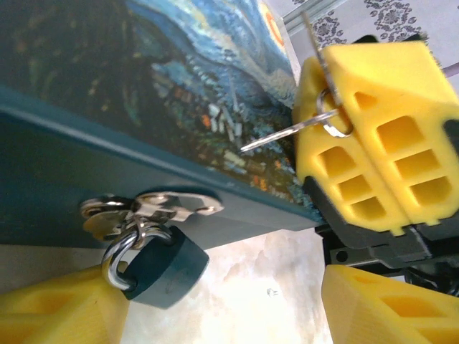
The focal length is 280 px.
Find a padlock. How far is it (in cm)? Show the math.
Position in the image: (166, 266)
Edges: (126, 295), (181, 231)
Size in pixels = sqrt((181 - 126)^2 + (295 - 231)^2) = 84 px
Real size: about 2.3 cm
Distance from the camera = focal length * real size / size in pixels = 280 * 2.3 / 84 = 7.7 cm
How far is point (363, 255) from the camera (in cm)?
13.2
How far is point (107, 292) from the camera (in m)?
0.08
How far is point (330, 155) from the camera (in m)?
0.10
